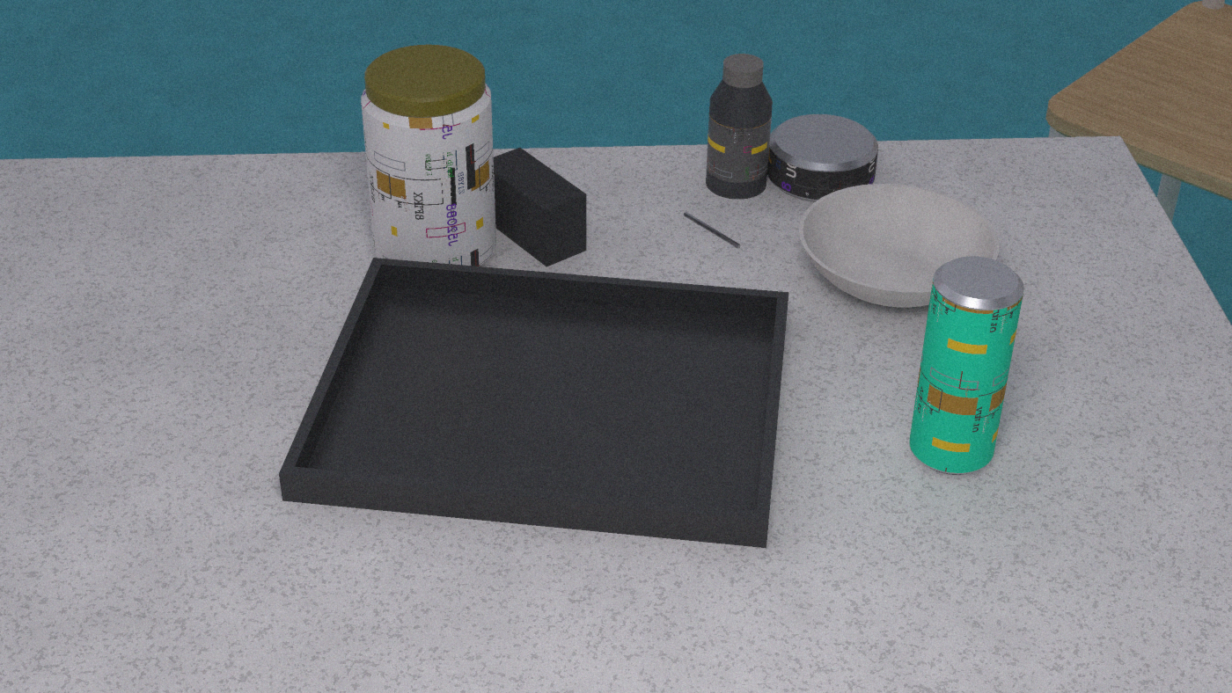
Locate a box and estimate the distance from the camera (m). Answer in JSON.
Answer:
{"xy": [539, 207], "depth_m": 1.241}

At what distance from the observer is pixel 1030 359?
118.2cm

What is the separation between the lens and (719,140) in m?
1.319

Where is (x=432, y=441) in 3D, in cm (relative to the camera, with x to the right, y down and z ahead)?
(-11.6, 6.0, 110.0)

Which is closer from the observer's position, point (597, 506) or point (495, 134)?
point (597, 506)

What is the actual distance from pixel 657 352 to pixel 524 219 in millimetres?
160

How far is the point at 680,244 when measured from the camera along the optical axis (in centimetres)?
129.0

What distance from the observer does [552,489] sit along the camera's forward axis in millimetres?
1065

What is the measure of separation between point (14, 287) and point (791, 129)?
1.945 feet

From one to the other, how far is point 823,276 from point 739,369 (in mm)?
134

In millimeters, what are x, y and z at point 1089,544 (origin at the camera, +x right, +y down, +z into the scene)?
(282, 118, 1035)

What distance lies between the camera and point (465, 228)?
1226mm

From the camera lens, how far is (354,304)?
1186 millimetres

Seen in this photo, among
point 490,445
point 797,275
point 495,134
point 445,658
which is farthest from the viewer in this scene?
point 495,134

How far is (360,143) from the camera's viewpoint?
2896 millimetres

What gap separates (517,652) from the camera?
960 millimetres

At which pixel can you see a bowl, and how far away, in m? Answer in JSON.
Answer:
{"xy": [891, 240], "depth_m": 1.288}

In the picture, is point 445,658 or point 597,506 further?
point 597,506

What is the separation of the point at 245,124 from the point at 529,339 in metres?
1.882
